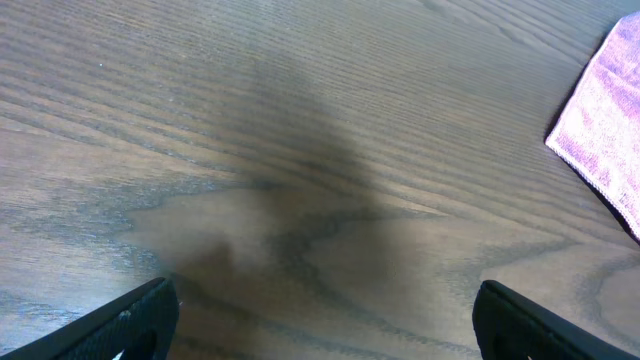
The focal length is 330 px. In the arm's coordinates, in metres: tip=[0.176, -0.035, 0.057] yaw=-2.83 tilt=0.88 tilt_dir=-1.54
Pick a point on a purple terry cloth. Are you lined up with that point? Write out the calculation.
Purple terry cloth: at (594, 138)
Going straight down, the gripper lands at: (275, 300)
Offset right in the picture ≈ 0.269 m
Offset up in the picture ≈ 0.133 m
Picture right, in the arm's axes = (cos(yaw), sin(yaw)) = (cos(-2.83), sin(-2.83)) = (-0.952, -0.307)
Picture up, in the arm's axes = (-sin(yaw), cos(yaw)) = (0.307, -0.952)
Move = offset right · picture right + offset up · picture up = 0.269 · (-0.952, -0.307) + 0.133 · (0.307, -0.952) = (-0.215, -0.209) m
New position = tip + move = (0.176, -0.035) + (-0.215, -0.209) = (-0.039, -0.244) m
Length of the move = √((-0.215)² + (-0.209)²) = 0.300 m
Lined up (within 0.02 m)? 0.300 ≥ 0.02, so no
